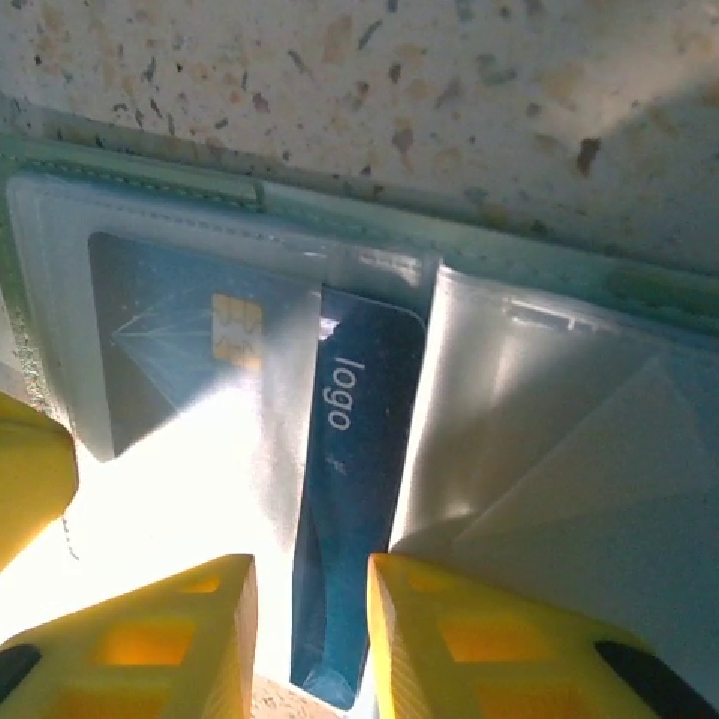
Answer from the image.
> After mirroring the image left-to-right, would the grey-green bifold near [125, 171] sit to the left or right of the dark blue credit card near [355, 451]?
Right.
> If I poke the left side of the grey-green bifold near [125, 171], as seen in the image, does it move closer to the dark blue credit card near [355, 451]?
Yes.
